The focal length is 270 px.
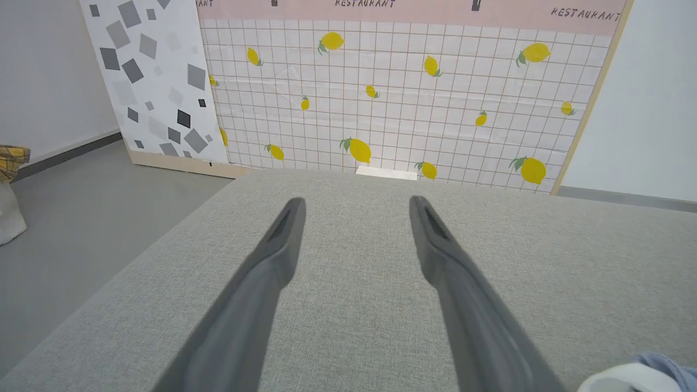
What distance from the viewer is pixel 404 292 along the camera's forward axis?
9.57 inches

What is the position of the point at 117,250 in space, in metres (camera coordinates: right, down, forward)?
(-0.713, 0.202, 0.806)

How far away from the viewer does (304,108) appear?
3.135 feet

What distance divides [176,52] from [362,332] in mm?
1154

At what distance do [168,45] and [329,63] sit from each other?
0.612m

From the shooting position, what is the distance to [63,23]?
1047mm

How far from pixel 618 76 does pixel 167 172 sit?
6.055ft

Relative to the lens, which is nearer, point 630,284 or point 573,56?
point 630,284

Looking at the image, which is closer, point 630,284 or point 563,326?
point 563,326

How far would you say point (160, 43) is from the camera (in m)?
0.954

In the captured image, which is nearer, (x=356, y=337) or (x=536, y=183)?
(x=356, y=337)

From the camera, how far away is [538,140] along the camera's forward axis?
2.738ft

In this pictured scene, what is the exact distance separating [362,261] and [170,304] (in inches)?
7.28

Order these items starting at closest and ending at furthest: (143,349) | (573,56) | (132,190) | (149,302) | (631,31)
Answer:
(143,349)
(149,302)
(573,56)
(631,31)
(132,190)

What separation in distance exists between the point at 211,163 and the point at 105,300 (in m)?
1.023

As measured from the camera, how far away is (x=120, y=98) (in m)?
1.119

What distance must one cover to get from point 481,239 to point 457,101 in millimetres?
652

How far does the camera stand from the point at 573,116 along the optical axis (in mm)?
780

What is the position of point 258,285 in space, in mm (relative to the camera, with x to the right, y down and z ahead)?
(-24, 27, 71)

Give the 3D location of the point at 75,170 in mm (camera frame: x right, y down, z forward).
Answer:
(-1367, -78, 1287)

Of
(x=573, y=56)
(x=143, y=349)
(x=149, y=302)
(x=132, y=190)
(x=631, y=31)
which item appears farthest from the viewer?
(x=132, y=190)

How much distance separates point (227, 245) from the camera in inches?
12.16

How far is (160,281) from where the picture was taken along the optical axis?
0.877ft
